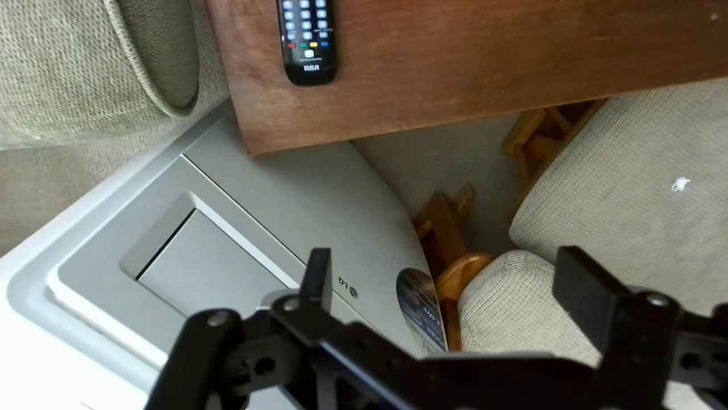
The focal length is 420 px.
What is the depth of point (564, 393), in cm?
8.5
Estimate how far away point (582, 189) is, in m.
0.742
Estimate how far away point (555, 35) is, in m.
0.412
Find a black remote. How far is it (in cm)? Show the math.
Position in the image: (314, 58)
Endpoints: (281, 43), (334, 40)
Size in the image = sqrt((334 - 281)^2 + (43 - 40)^2) = 53 px
Physical size ≈ 4.9 cm
Distance = focal length * physical size / size in the image = 420 * 4.9 / 53 = 38.8 cm
